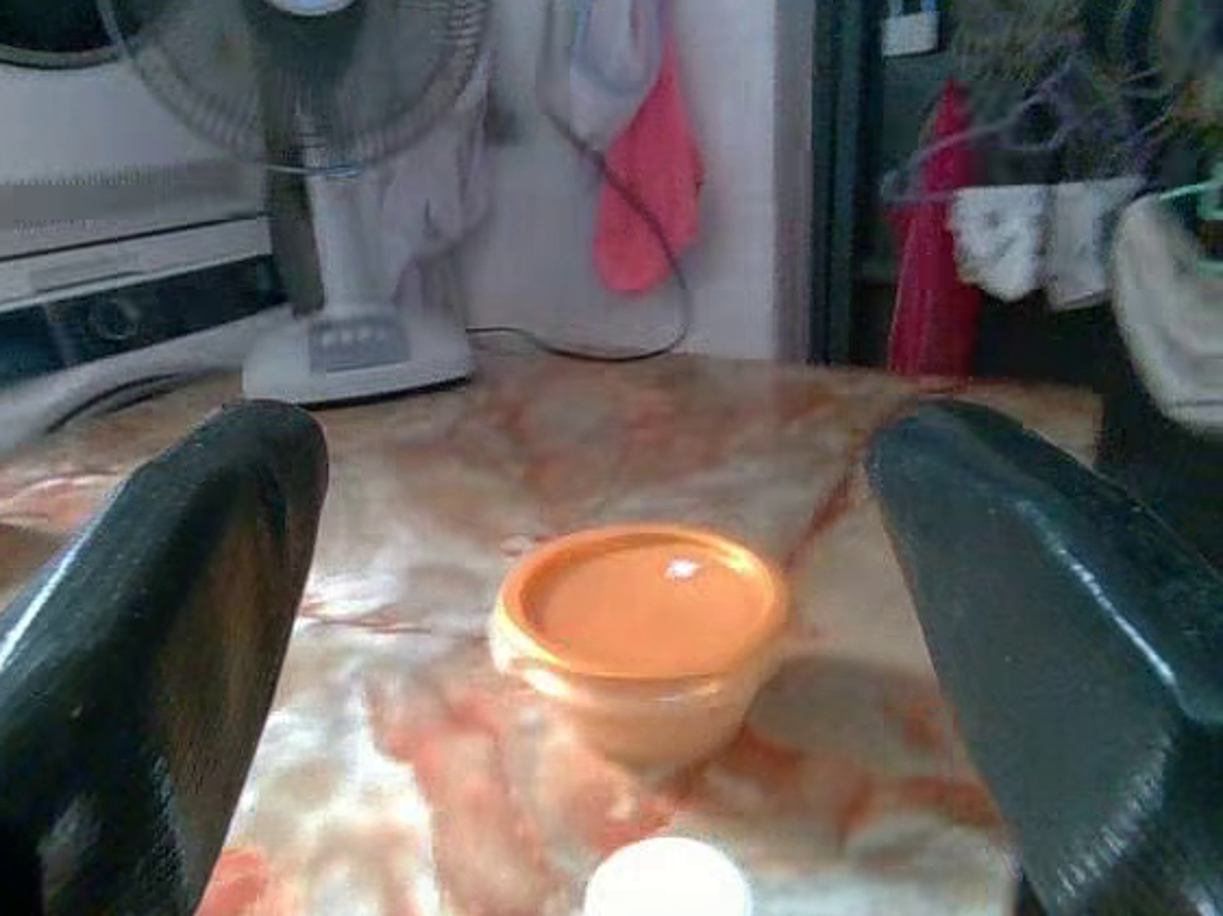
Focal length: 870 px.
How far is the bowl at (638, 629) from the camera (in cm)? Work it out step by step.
Physical span ≈ 11.9 cm
Edge pixels: (521, 562), (753, 695)
Span in the image = √((753 - 521)² + (695 - 562)²) = 267 px
Depth = focal length · physical span / span in the image = 870 · 11.9 / 267 = 38.8 cm
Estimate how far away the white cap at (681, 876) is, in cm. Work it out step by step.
Physical span ≈ 2.8 cm
Edge pixels: (593, 876), (745, 876)
Span in the image = 745 - 593 = 152 px
Depth = focal length · physical span / span in the image = 870 · 2.8 / 152 = 16.0 cm
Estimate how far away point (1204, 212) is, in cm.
69.2
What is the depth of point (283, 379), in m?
0.83
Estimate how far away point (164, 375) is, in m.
1.07
